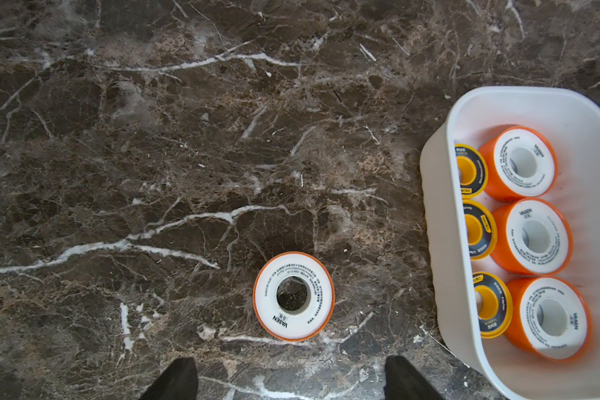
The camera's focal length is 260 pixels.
Measure how far the sealing tape at pixel (520, 157) and the white tub at pixel (562, 389) are from each other. Use centimeters. Number only. 19.8
To pick up the white spool at pixel (292, 325), how wide is it across in centimeters? Number only. 7.1
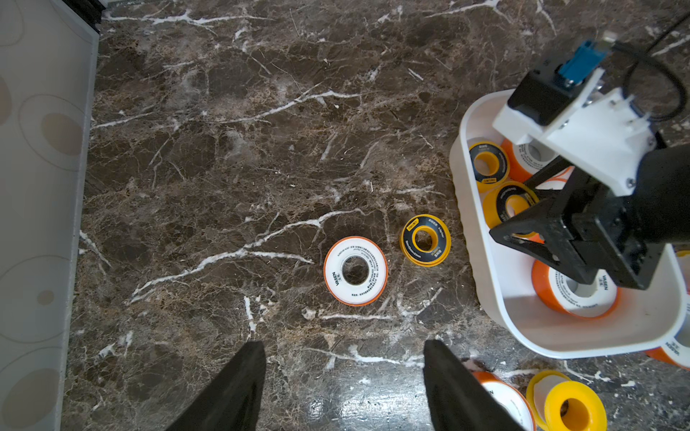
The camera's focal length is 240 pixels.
Measure how far the white plastic rounded storage box at pixel (514, 307) and the yellow dark-faced spool at pixel (427, 223) are from each other. Use centimeters. Number only. 13.0
To pick up the yellow dark-faced spool at pixel (427, 223), how wide is it across in centimeters? Number only. 5.7
